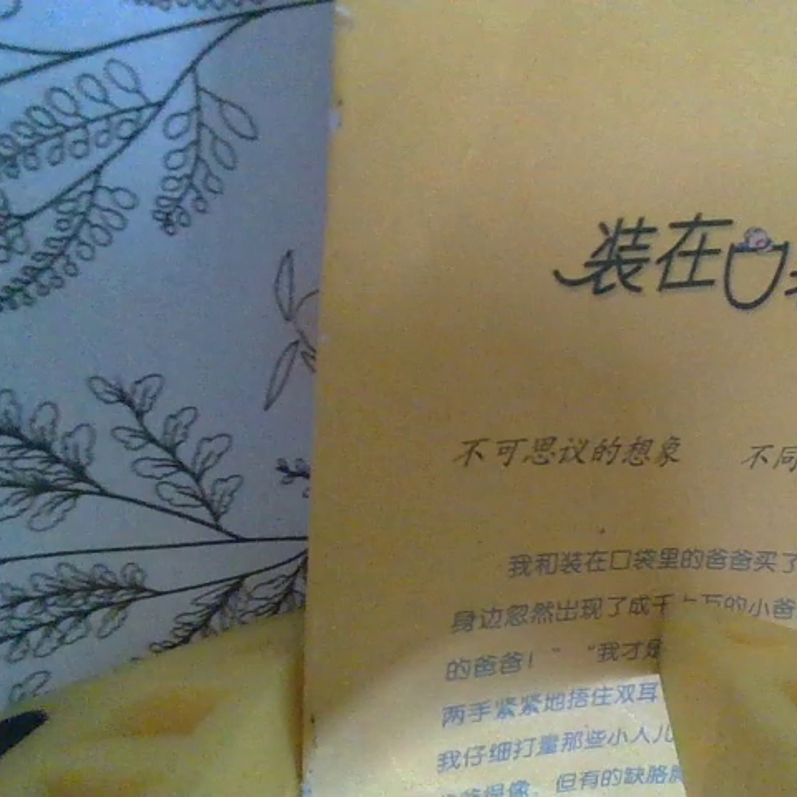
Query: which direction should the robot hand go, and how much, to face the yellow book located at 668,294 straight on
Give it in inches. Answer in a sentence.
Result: Pointing the fingers straight at the yellow book located at 668,294 calls for a shift of 0.8 inches right and 1.9 inches up.
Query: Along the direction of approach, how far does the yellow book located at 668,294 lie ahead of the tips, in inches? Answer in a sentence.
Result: The forward distance from the fingertips along the tool axis to the yellow book located at 668,294 is 0.2 inches.
